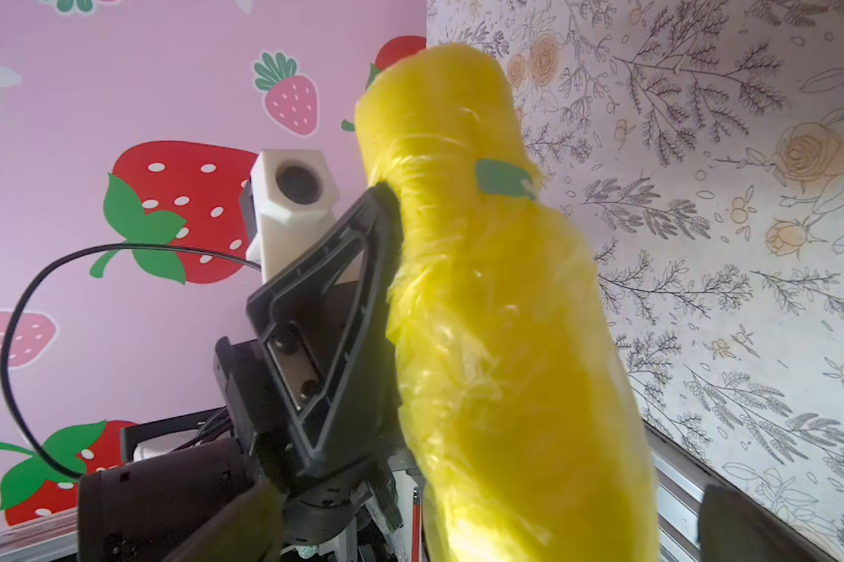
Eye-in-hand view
Query: Along the direction of approach, how far does the yellow plastic roll at (521, 420) lie ahead of the tips?
Result: 1.2 cm.
Query: how far sideways is the yellow plastic roll at (521, 420) from the tool tip
Result: Right: 0.8 cm.
Query: What vertical correction in the tool frame aligns the tool tip with the yellow plastic roll at (521, 420)?
Result: Up: 1.5 cm.
